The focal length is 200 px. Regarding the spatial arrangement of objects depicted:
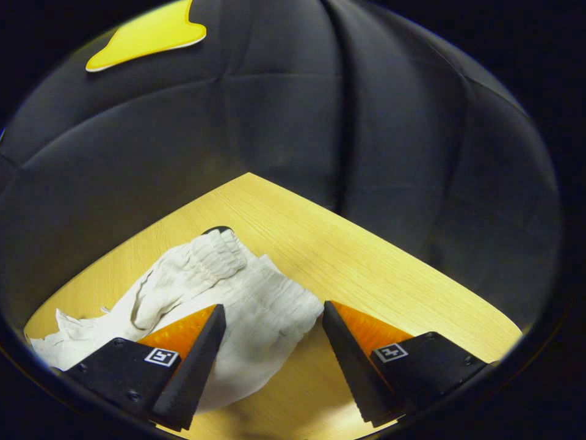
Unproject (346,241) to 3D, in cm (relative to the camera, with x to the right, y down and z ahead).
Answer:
(5.9, 2.6, 20.7)

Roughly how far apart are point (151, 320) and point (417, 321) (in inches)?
8.94

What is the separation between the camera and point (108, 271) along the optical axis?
18.9 centimetres

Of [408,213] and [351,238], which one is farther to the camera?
[408,213]

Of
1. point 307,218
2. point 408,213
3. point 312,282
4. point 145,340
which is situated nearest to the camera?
point 145,340

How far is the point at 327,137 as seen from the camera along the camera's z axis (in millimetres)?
402

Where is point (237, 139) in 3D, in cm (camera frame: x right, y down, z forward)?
(-9.0, -15.4, 29.4)

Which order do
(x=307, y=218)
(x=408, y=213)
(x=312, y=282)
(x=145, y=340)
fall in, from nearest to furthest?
(x=145, y=340) < (x=312, y=282) < (x=307, y=218) < (x=408, y=213)

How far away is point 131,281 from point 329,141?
47.4 centimetres

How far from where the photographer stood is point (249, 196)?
295 mm

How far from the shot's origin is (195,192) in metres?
0.299

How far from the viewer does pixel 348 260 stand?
0.615 ft

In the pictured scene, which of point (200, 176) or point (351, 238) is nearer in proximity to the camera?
point (351, 238)

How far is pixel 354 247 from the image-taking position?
0.655ft

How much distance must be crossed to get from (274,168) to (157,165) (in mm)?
230

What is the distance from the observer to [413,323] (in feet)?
0.408

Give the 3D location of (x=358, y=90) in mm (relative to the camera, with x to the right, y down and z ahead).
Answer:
(150, -310, 312)

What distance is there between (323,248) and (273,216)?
0.086 metres

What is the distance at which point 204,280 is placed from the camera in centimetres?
14.5

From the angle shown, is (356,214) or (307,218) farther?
(356,214)

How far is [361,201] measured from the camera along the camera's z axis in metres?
0.449

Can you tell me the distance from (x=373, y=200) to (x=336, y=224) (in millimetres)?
253

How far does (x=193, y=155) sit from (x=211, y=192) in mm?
84
